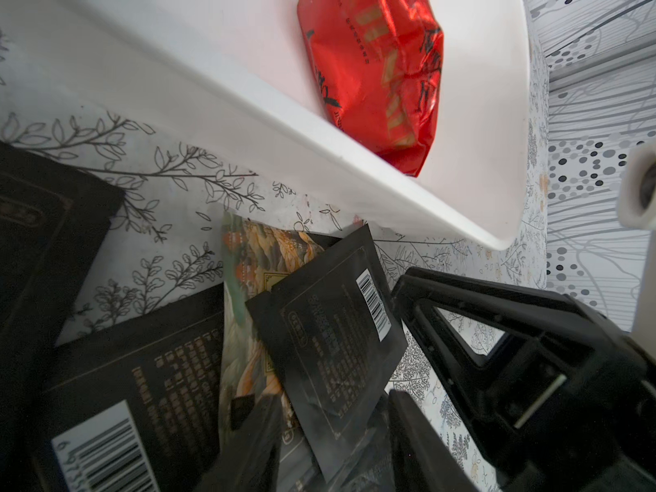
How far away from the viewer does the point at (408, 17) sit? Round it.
10 centimetres
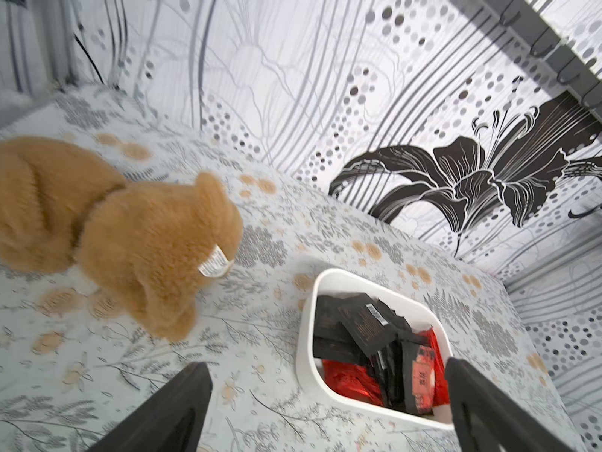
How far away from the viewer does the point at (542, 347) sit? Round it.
64 centimetres
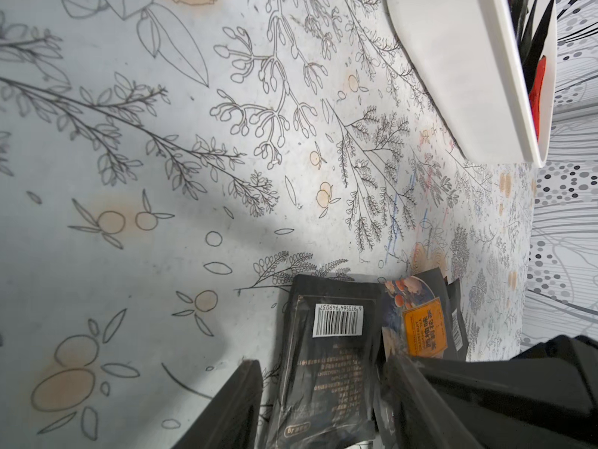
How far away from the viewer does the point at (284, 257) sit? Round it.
12 centimetres
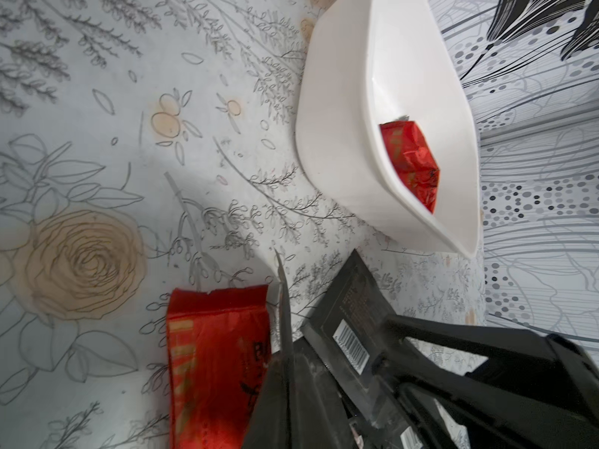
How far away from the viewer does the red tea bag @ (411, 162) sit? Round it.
20 centimetres
